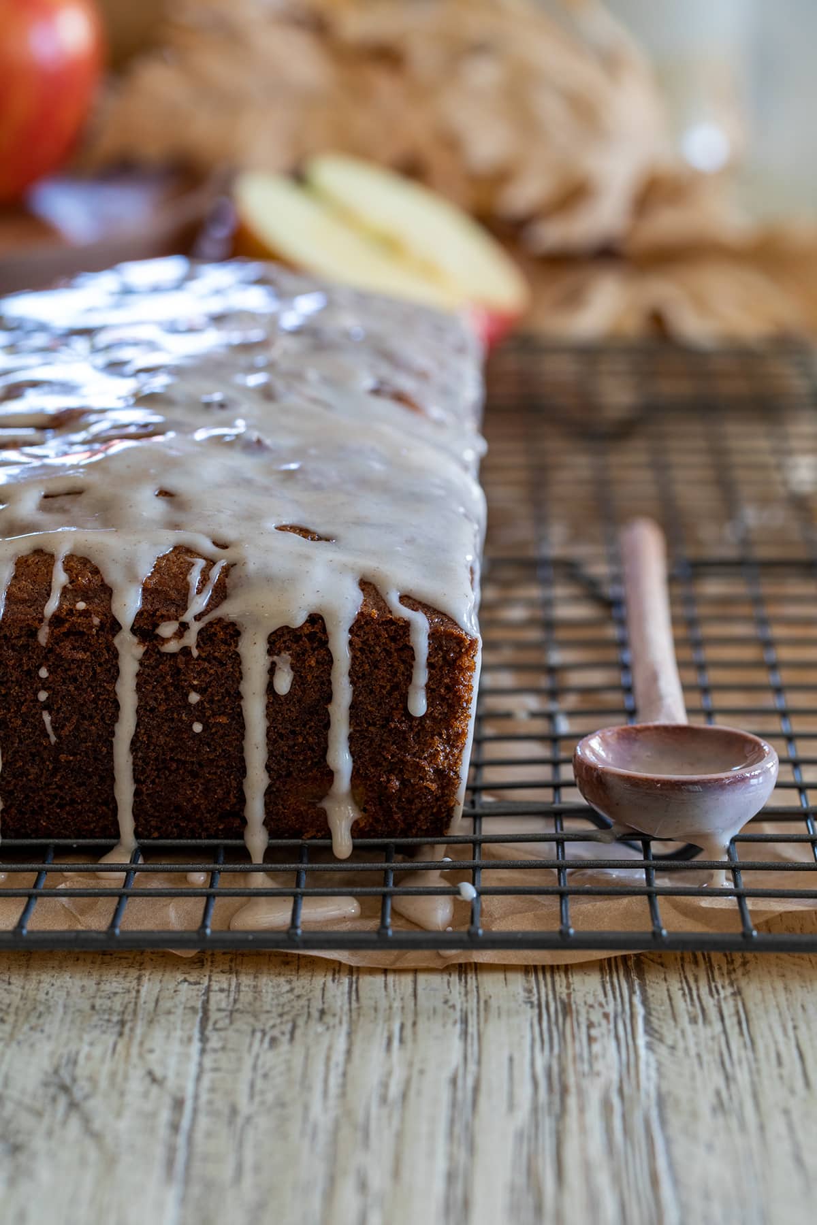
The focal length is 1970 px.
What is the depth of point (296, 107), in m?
0.673
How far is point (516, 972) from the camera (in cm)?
35.8
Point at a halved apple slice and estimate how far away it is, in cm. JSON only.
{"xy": [325, 241], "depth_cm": 58.6}
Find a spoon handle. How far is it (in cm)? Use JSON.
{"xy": [651, 624], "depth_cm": 42.7}
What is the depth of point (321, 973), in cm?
35.8
